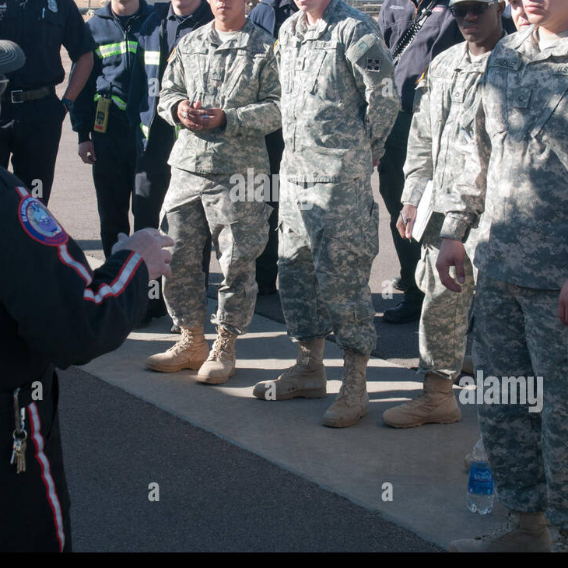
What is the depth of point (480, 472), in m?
3.924
